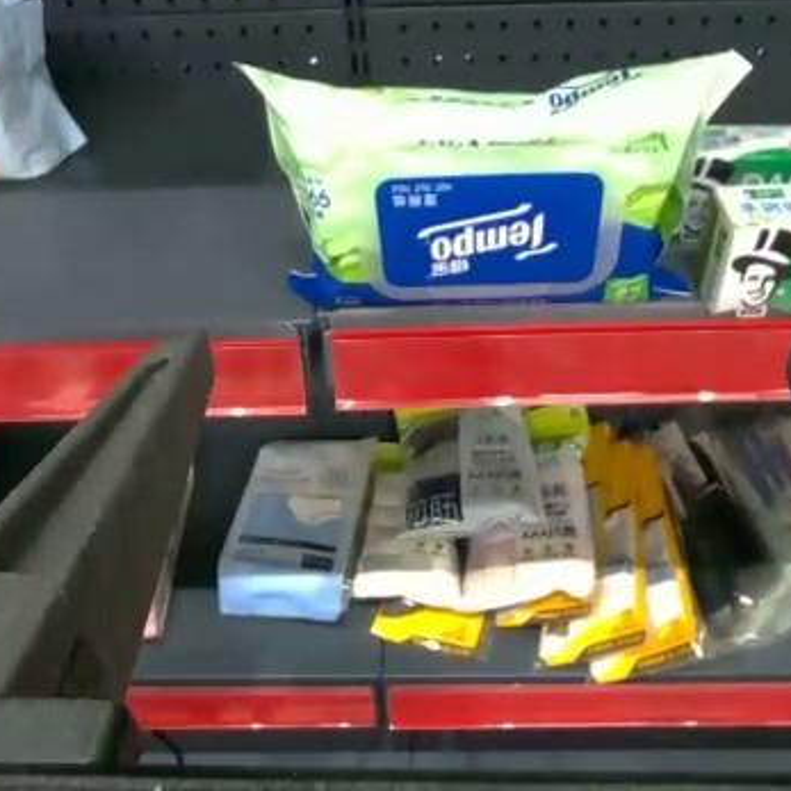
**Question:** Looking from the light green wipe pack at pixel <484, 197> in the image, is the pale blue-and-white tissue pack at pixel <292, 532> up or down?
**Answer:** down

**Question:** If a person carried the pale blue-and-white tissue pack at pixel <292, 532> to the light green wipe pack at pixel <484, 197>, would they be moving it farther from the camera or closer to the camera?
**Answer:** closer

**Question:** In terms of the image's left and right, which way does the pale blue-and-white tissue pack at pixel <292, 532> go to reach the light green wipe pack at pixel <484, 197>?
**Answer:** right

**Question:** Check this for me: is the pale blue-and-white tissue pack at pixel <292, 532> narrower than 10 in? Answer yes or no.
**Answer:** Yes.

